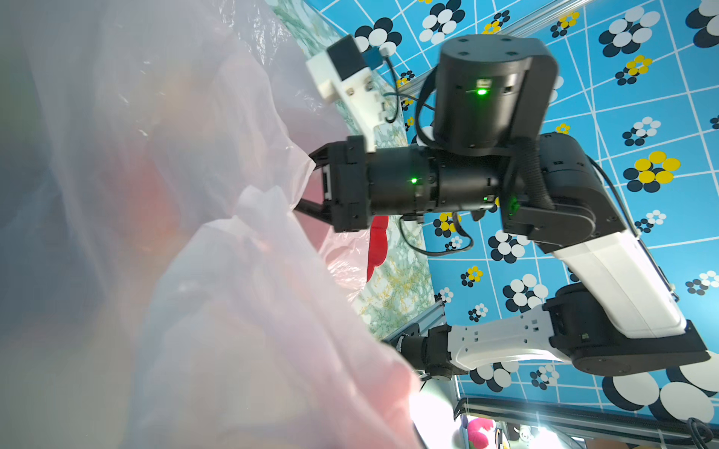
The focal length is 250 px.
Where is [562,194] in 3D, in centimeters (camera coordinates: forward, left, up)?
(16.6, -13.8, 1.9)

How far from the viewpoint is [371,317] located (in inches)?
21.70

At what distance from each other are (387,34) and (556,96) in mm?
520

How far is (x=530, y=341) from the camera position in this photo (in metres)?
0.370

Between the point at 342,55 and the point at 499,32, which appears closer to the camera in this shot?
the point at 342,55

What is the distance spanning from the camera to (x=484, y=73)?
0.428 ft

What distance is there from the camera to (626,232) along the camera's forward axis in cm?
17.6

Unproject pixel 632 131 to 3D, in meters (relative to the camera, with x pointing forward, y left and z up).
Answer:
(0.602, -0.695, 0.222)

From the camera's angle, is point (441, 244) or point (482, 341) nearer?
point (482, 341)

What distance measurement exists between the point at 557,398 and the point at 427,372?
467 mm

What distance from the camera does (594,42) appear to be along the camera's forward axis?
0.646 m

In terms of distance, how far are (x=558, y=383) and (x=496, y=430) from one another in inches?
12.11

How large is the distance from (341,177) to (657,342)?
0.347 metres

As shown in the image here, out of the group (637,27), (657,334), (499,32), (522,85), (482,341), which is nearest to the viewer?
(522,85)

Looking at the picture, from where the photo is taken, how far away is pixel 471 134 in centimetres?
15.6

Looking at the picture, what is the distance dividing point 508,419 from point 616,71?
0.959 meters

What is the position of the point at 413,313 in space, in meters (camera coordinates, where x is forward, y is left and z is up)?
(0.711, -0.153, -0.230)

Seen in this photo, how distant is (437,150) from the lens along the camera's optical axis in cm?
19.3

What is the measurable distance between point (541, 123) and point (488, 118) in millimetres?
35

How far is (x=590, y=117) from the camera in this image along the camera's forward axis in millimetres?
654

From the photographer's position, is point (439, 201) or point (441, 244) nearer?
point (439, 201)

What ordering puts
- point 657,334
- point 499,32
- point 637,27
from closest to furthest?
point 657,334 → point 637,27 → point 499,32

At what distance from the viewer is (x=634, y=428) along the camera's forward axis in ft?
1.925
